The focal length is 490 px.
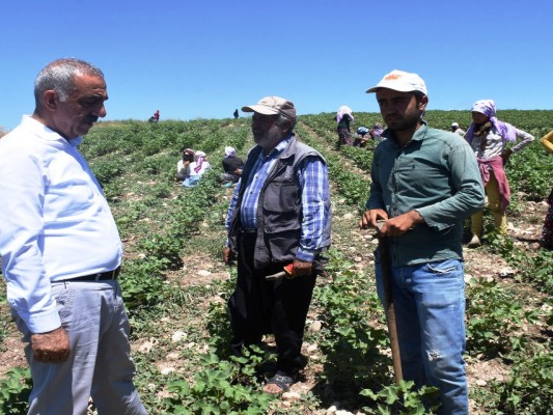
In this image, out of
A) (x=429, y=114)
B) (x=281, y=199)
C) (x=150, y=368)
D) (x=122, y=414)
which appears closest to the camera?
(x=122, y=414)

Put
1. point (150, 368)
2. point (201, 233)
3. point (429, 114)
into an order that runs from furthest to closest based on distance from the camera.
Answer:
point (429, 114)
point (201, 233)
point (150, 368)

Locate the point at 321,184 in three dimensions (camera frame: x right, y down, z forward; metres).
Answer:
(0.29, -0.15, 3.18)

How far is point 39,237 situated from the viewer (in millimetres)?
2044

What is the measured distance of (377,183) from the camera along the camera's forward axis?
2.86 metres

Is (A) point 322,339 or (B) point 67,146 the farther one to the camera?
(A) point 322,339

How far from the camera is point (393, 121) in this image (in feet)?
8.09

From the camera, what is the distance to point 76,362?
7.11 ft

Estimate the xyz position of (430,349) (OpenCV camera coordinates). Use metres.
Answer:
(0.76, 0.70, 2.43)

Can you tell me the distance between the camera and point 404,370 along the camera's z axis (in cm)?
284

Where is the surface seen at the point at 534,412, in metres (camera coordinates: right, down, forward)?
(1.57, 1.24, 2.95)

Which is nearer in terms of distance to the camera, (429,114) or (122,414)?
(122,414)

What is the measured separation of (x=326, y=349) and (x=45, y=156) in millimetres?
2627

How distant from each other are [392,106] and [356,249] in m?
4.49

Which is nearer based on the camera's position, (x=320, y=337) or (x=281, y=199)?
(x=281, y=199)

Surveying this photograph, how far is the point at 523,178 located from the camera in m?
10.5

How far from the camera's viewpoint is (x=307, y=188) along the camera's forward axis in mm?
3161

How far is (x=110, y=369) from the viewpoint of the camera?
2.48 meters

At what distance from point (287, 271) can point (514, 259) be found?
11.5 feet

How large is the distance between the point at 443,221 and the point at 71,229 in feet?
5.52

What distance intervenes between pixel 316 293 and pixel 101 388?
112 inches

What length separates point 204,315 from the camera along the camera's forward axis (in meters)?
4.75

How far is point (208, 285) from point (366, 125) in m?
26.4
